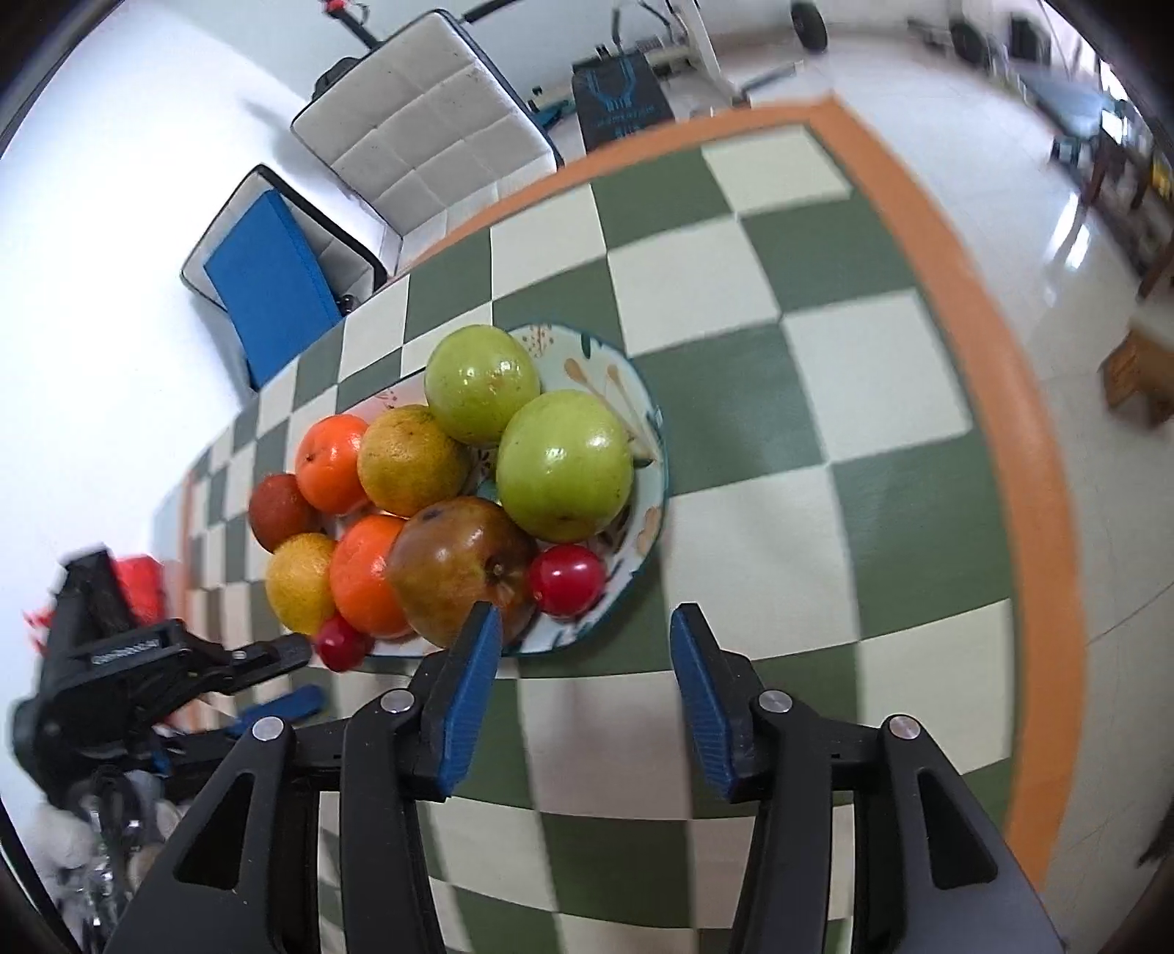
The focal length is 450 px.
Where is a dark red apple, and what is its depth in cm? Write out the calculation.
Location: (569, 577)
Edges: (534, 595), (603, 563)
Size in the image = √((603 - 534)² + (595 - 563)²) = 76 px
Physical size ≈ 2.9 cm
Depth = focal length × physical size / size in the image = 450 × 2.9 / 76 = 17.2 cm
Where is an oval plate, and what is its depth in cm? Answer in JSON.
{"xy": [569, 359], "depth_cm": 20.8}
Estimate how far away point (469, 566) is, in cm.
15.4
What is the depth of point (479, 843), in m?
0.201
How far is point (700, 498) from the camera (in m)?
0.191
